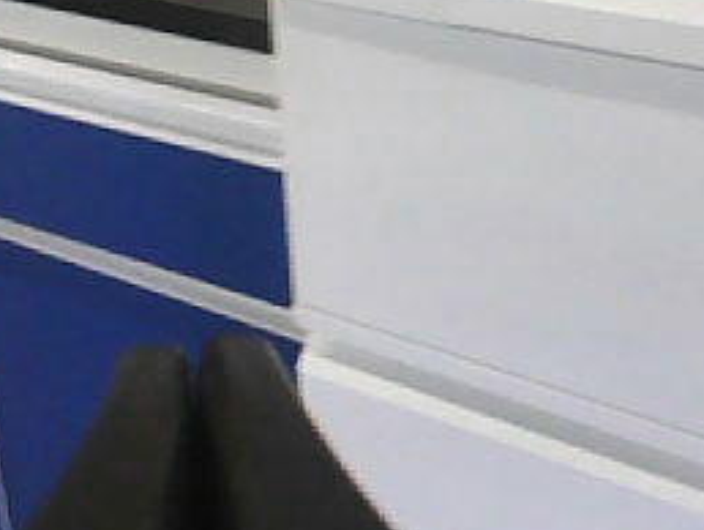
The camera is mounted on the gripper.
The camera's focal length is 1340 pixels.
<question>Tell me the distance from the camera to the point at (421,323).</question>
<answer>Its depth is about 0.727m.</answer>
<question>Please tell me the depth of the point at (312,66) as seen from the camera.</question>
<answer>The depth is 0.668m.</answer>
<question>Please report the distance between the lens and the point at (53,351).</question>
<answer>Close to 1.117m.</answer>
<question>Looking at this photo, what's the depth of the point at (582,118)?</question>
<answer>The depth is 0.606m.</answer>
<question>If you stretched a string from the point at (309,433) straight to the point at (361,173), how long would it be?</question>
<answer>It's about 0.594m.</answer>
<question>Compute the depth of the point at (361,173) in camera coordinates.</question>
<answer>About 0.690m.</answer>
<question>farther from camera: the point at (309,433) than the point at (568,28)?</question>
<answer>No</answer>
